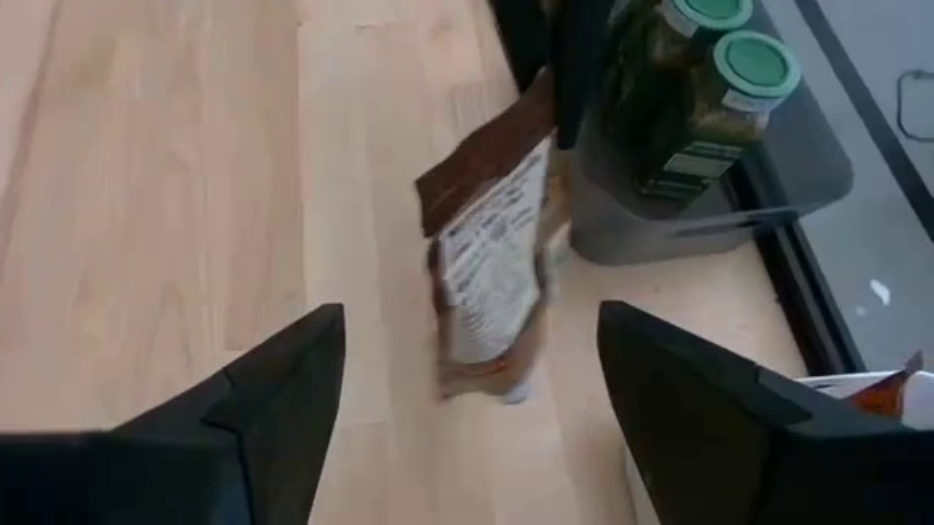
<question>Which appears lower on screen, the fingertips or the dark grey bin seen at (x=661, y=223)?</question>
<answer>The fingertips.</answer>
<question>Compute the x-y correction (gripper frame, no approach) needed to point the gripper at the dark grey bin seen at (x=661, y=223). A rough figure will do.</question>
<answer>Right by 11 cm / down by 3 cm.</answer>
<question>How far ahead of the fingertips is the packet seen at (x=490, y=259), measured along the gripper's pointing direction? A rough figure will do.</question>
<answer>2 cm.</answer>
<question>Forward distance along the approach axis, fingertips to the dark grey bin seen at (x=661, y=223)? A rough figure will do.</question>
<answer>16 cm.</answer>
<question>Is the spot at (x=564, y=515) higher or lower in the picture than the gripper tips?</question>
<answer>Lower.</answer>
